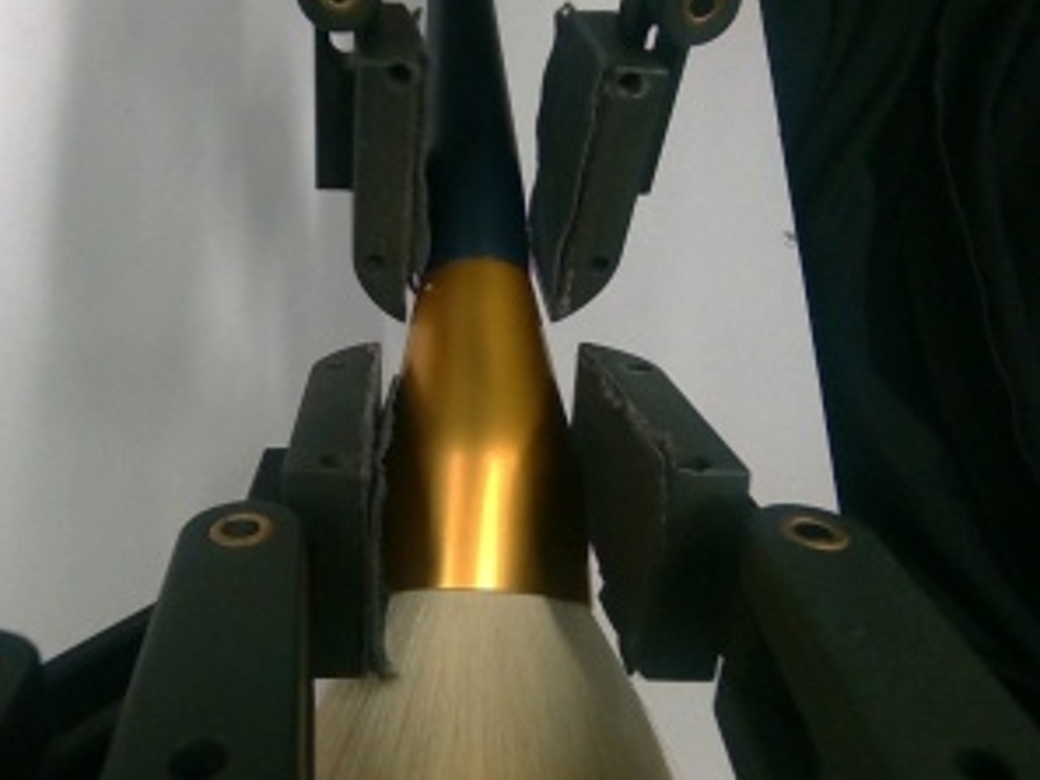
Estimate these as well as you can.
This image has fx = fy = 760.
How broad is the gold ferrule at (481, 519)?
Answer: ~2cm
